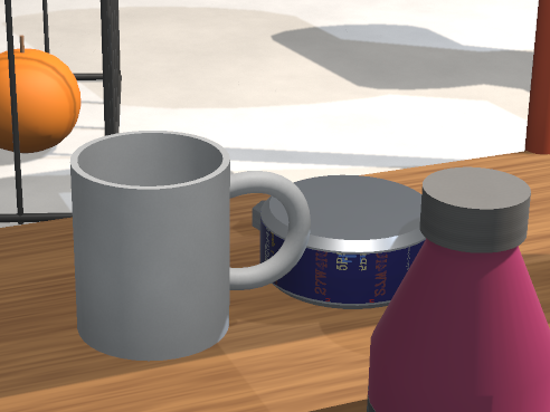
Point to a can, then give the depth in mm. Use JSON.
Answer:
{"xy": [348, 240], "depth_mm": 637}

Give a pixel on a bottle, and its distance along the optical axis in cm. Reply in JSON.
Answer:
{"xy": [463, 346], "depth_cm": 38.7}

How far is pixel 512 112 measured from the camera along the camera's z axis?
939mm

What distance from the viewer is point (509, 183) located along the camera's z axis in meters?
0.40

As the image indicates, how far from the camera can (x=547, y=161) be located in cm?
82.5

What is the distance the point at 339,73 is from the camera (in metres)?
1.01

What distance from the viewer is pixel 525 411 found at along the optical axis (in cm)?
39.5

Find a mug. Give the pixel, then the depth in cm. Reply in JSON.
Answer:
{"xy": [166, 241], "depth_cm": 58.5}

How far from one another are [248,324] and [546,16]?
11.19 inches

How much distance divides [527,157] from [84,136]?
27.1 cm

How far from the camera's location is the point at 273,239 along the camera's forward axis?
2.150 ft

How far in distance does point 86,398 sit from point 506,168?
331mm

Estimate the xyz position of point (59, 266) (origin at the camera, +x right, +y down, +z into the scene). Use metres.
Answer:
(-0.103, 0.029, 0.688)

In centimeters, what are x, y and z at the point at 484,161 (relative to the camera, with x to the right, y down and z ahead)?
(12.2, -2.6, 82.3)

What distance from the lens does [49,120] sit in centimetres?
82.8

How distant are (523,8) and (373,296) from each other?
59.0 cm

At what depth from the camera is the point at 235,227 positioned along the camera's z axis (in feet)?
2.40
